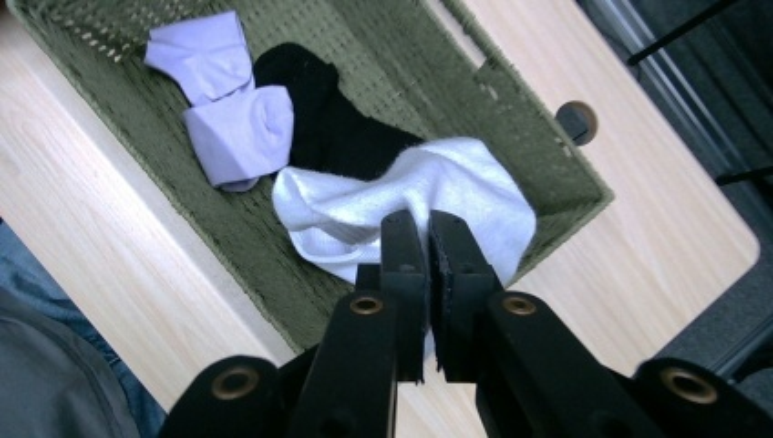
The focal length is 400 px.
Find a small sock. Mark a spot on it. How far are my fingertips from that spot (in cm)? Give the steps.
Where the fingertips would meet: pixel (417, 241), depth ≈ 11.2 cm
Small sock: pixel (239, 126), depth ≈ 38.0 cm
Ahead = object depth - fingertip depth = 38.0 - 11.2 = 26.8 cm
Right of the fingertips ≈ -14.9 cm
Down from the fingertips ≈ -9.4 cm
Distance = sqrt(ahead^2 + right^2 + down^2) = sqrt(26.8^2 + (-14.9)^2 + (-9.4)^2) = 32.1 cm
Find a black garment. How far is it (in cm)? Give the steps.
Position in the image: (350, 146)
Edge pixels: (289, 160), (343, 96)
Span in the image = sqrt((343 - 289)^2 + (160 - 96)^2) = 84 px
Real span ≈ 8.5 cm
Depth = focal length * real span / span in the image = 400 * 8.5 / 84 = 40.5 cm
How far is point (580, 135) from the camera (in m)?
0.432
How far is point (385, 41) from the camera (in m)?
0.407
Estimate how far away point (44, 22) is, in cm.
28.9
